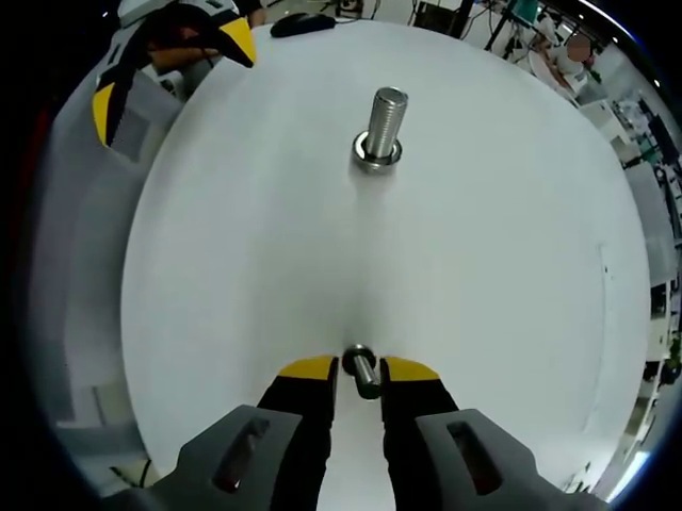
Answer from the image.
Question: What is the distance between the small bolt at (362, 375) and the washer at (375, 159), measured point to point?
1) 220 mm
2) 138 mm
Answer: 2

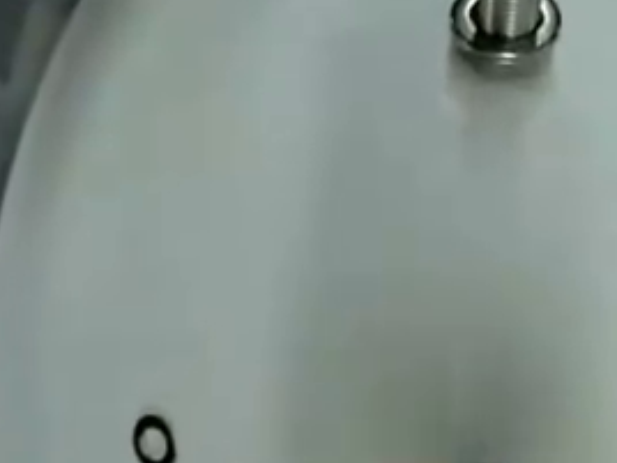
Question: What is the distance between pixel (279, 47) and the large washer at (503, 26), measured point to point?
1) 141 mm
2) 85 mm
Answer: 2

